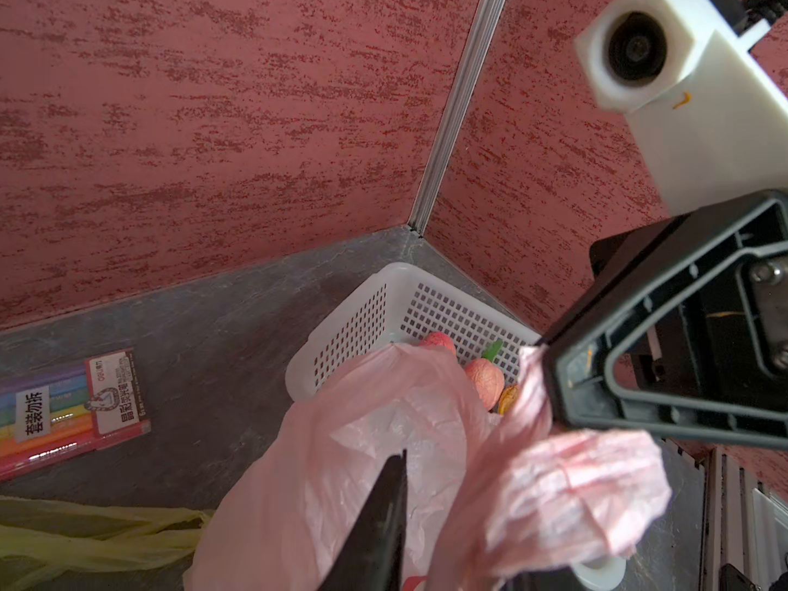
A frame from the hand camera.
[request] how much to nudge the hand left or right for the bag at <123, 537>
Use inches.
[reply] left 9.8 inches
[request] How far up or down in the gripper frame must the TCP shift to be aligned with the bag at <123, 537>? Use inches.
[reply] down 8.5 inches
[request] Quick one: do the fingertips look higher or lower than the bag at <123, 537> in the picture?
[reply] higher
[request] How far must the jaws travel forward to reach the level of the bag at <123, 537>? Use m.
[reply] around 0.099 meters
